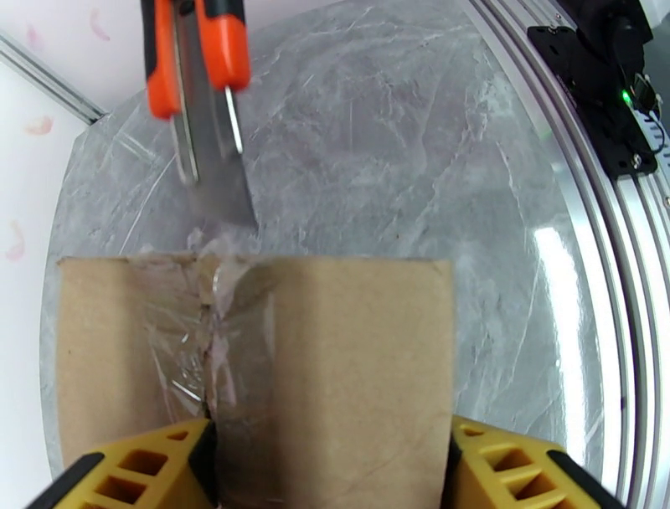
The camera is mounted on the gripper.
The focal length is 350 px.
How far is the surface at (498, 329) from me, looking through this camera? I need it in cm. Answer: It's 22cm away.
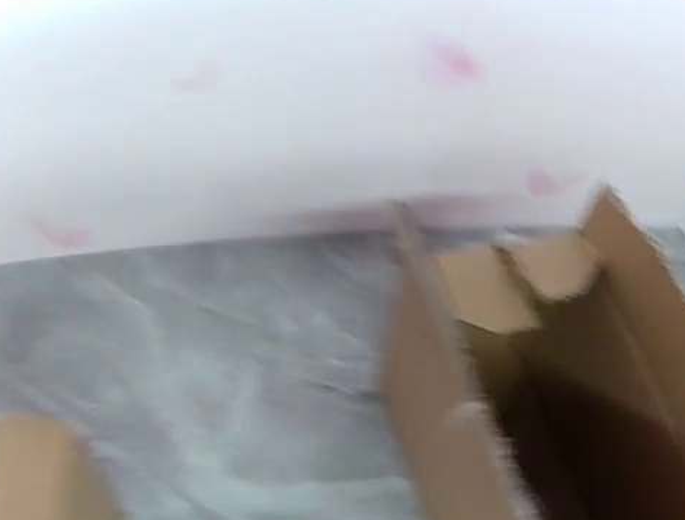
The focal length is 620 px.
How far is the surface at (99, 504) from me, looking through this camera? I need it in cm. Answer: It's 33cm away.
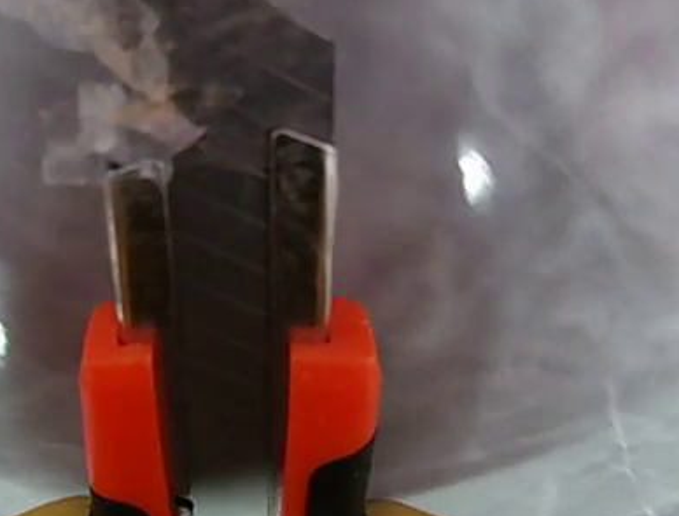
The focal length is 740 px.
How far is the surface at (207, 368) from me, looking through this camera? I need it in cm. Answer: It's 8cm away.
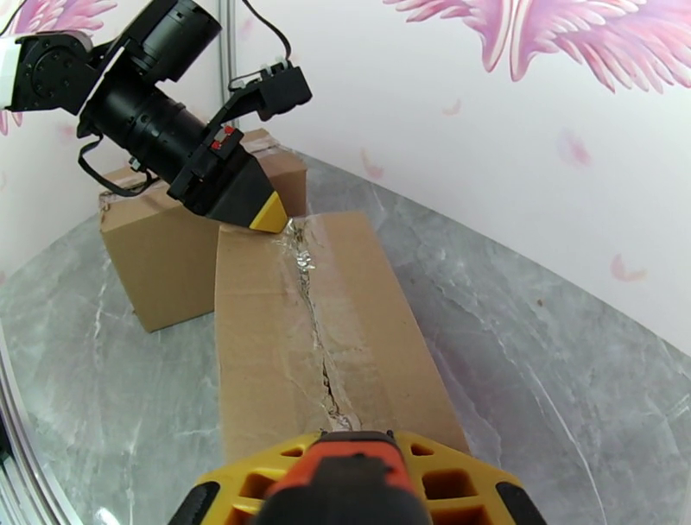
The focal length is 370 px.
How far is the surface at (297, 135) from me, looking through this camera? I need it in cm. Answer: It's 73cm away.
